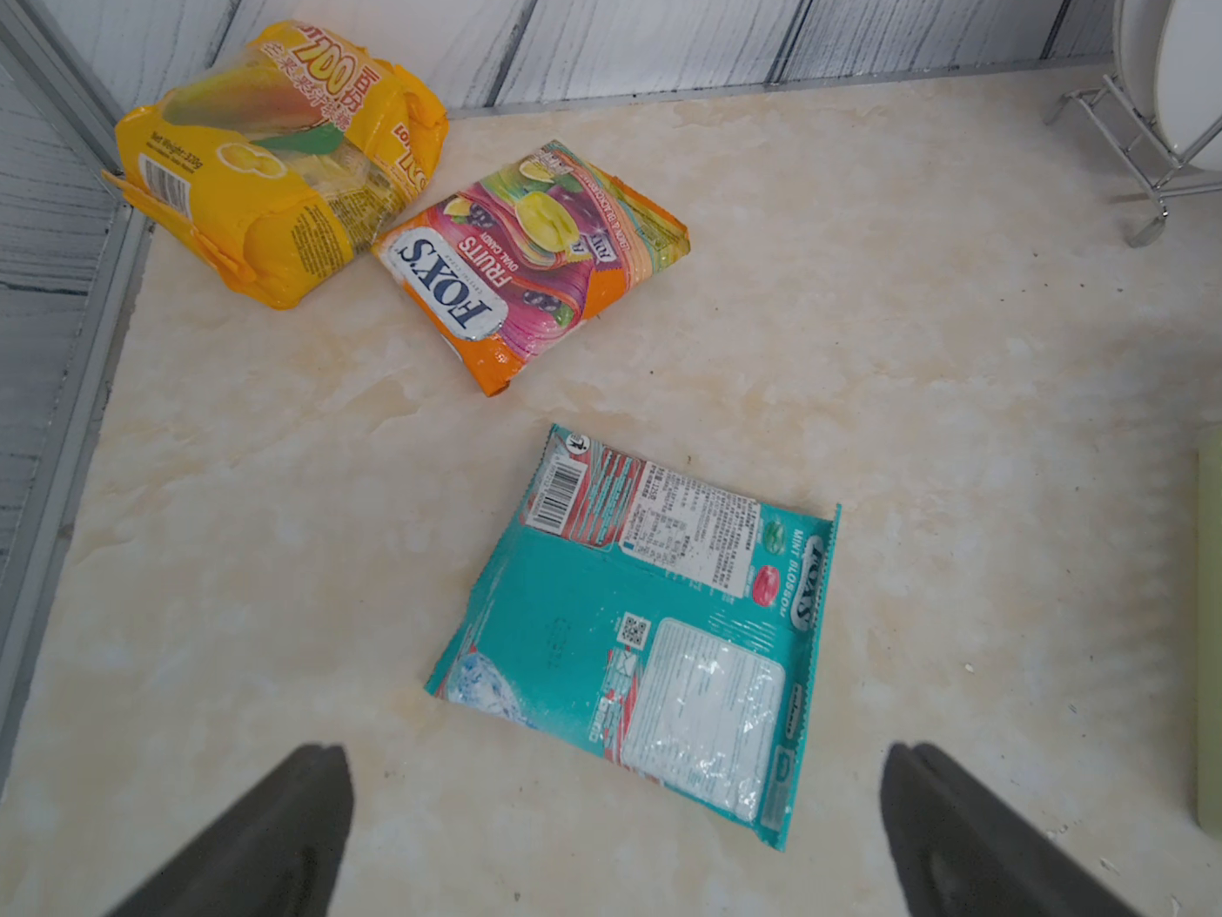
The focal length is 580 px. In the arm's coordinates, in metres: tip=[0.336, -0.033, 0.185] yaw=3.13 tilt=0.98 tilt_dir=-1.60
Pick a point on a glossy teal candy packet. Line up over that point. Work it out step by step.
Glossy teal candy packet: at (640, 628)
Where the gripper would land: (593, 774)
Offset right in the image ≈ 0.020 m
Offset up in the image ≈ 0.053 m
Image right, in the arm's axes = (cos(yaw), sin(yaw)) = (cos(3.13), sin(3.13)) = (-1.000, 0.012)
Image up, in the arm's axes = (-sin(yaw), cos(yaw)) = (-0.012, -1.000)
Move = offset right × image right + offset up × image up = 0.020 × (-1.000, 0.012) + 0.053 × (-0.012, -1.000) = (-0.021, -0.053) m
Target = tip + move = (0.336, -0.033) + (-0.021, -0.053) = (0.315, -0.086) m
Distance to move = √((-0.021)² + (-0.053)²) = 0.057 m
Lined up already (within 0.02 m)? 0.057 ≥ 0.02, so no
